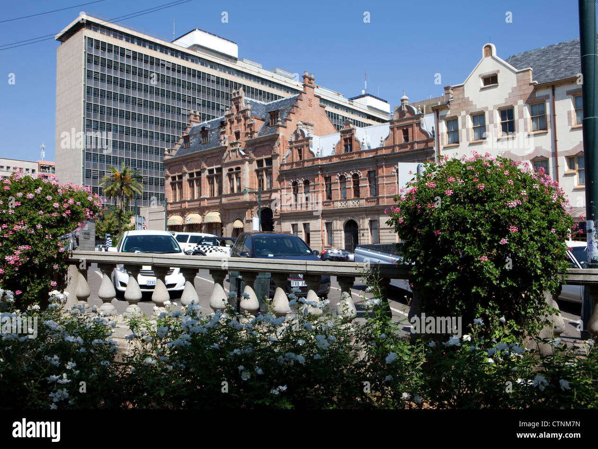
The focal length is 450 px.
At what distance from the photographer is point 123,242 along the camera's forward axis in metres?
12.6

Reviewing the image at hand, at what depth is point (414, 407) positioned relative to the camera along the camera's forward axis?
3409 millimetres

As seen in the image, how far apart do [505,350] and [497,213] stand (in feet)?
4.47

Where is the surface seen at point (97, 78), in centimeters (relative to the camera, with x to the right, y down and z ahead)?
(-3220, -2333, 7208)

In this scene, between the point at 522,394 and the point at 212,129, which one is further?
the point at 212,129

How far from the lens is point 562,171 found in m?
28.5

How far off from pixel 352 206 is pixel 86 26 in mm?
56854

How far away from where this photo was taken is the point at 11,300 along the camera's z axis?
5296 millimetres

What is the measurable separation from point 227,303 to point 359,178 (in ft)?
124

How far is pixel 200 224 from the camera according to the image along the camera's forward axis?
56.6 meters

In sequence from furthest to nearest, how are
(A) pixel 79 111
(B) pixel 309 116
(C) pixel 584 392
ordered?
(A) pixel 79 111
(B) pixel 309 116
(C) pixel 584 392

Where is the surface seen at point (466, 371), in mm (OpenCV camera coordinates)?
(1215, 1064, 3280)

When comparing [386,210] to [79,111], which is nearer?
[386,210]

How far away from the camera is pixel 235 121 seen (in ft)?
172

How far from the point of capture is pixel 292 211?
46.3 metres

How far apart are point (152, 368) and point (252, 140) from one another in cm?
4791

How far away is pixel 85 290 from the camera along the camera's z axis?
7.12m

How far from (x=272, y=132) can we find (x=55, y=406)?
4720 cm

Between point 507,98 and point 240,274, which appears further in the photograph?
point 507,98

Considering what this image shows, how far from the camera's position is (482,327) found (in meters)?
4.20

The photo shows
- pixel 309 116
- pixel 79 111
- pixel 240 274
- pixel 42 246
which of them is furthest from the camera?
pixel 79 111

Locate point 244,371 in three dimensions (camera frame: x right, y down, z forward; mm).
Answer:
(-374, 1003, 3072)

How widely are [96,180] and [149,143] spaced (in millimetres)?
11036
